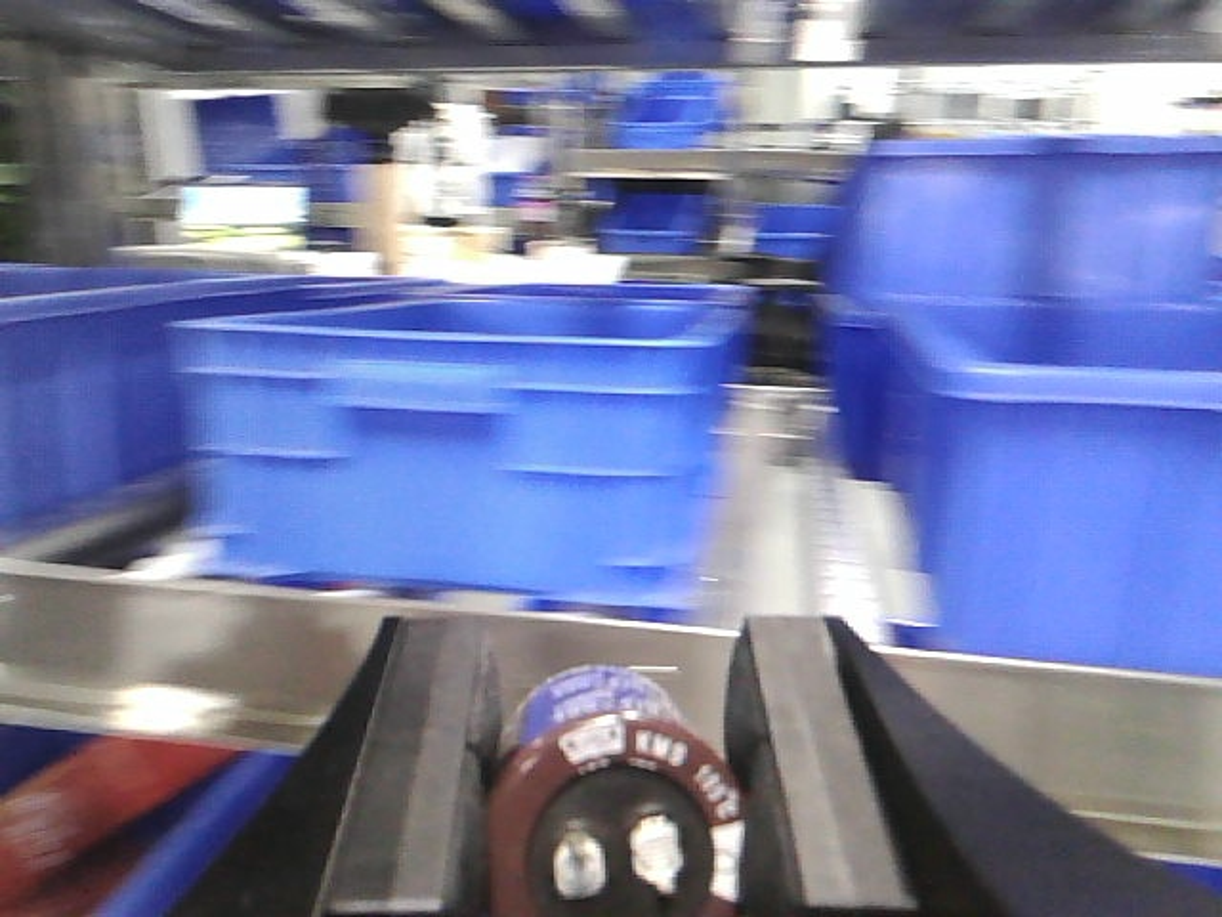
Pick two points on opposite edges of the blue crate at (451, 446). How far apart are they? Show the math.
Physical size ≈ 32.4 cm
Opposite edges: (193, 446), (711, 446)
Size in the image = 711 - 193 = 518 px
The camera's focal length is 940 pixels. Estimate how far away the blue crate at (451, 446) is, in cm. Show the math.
Distance = focal length · physical size / size in the image = 940 · 32.4 / 518 = 58.8 cm
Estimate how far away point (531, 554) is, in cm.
56.9
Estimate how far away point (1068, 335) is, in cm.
91.9
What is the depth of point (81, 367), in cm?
71.2
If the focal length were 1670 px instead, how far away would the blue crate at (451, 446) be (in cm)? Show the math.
Distance = focal length · physical size / size in the image = 1670 · 32.4 / 518 = 104.5 cm
